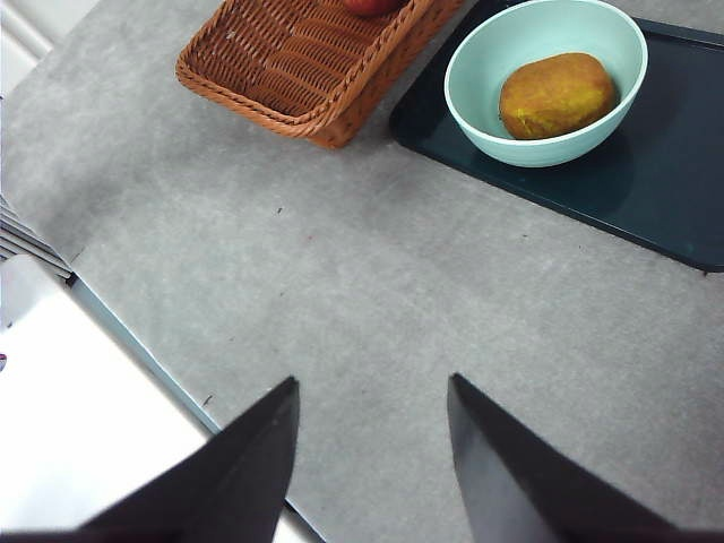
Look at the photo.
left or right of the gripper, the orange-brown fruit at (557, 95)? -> right
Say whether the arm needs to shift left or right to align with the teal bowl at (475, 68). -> right
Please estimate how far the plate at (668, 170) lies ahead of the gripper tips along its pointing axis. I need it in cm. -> 21.8 centimeters
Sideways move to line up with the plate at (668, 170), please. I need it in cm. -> right: 18.6 centimeters
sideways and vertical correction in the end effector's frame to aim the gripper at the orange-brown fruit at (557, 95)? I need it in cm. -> right: 11.5 centimeters, up: 5.8 centimeters
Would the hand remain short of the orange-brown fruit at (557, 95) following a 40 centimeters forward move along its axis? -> no
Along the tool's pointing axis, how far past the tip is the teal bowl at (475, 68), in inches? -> 11.1 inches
